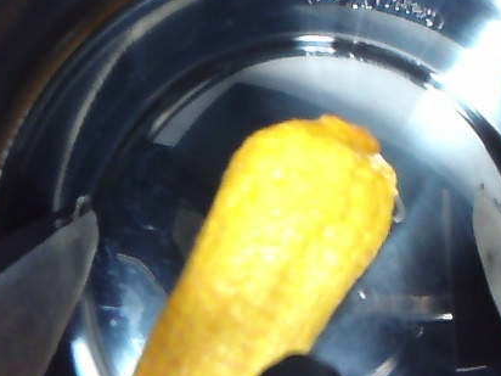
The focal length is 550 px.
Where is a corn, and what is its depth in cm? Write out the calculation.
Location: (297, 224)
Edges: (196, 243), (335, 308)
Size in the image = √((335 − 196)² + (308 − 243)²) = 153 px
True size ≈ 3.2 cm
Depth = focal length × true size ÷ size in the image = 550 × 3.2 ÷ 153 = 11.5 cm
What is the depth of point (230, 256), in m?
0.111
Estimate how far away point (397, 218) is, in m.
0.165
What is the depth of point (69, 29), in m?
0.135
